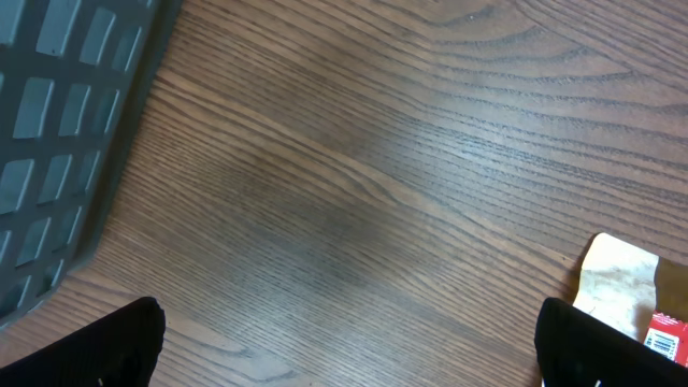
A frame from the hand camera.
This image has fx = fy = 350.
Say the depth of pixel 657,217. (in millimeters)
222 mm from the camera.
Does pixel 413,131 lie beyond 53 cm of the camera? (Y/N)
N
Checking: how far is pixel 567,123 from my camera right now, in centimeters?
That's 22 cm.
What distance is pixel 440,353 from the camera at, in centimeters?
25 cm, roughly.
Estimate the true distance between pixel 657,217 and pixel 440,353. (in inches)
Somewhere around 7 in.
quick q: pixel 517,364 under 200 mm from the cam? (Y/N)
N
